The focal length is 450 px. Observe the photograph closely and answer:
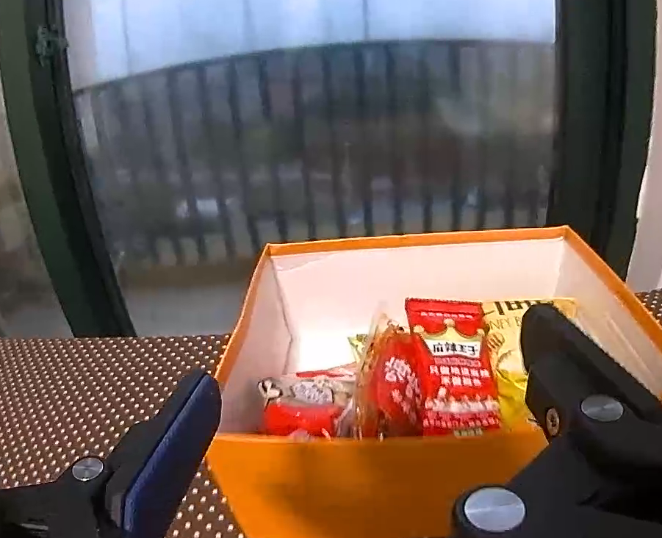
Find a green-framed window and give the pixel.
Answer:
(303, 37)

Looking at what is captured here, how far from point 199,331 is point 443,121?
52.3 cm

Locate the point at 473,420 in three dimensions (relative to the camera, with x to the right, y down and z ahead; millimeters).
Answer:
(84, 92, 251)

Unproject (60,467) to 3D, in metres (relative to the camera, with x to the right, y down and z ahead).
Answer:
(-0.254, 0.182, 0.334)

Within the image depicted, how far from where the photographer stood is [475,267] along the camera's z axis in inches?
16.52

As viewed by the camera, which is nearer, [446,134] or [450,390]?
[450,390]

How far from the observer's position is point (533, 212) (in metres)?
0.640

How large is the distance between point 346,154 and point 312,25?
0.604ft

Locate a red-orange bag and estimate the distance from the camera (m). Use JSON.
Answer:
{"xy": [394, 389], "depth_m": 0.274}

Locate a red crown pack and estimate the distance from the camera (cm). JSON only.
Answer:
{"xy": [453, 367], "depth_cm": 27.7}

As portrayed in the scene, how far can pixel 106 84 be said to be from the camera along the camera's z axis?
557 millimetres

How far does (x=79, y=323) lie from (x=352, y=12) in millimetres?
621

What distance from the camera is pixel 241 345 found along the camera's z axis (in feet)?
1.011

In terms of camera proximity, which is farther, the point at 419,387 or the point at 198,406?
the point at 419,387

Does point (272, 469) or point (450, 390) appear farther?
point (450, 390)

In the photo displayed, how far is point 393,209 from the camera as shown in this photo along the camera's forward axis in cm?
64.5

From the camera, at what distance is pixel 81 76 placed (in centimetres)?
54.9

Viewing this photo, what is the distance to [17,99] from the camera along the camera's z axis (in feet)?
1.605

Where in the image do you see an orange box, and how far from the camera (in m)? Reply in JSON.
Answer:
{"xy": [376, 485], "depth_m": 0.226}

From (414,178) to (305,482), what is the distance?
482 millimetres

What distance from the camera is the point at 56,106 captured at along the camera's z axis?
0.542 metres
